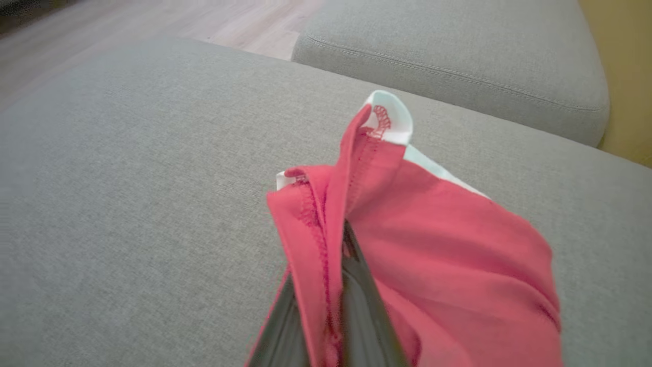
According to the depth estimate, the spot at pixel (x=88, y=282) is 17.2 centimeters from the camera.
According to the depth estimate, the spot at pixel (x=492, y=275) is 13.8 centimeters from the camera.
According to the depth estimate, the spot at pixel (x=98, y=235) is 19.1 centimeters from the camera.
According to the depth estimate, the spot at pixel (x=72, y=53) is 120.6 centimeters from the camera.
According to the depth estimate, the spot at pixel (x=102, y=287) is 16.9 centimeters from the camera.
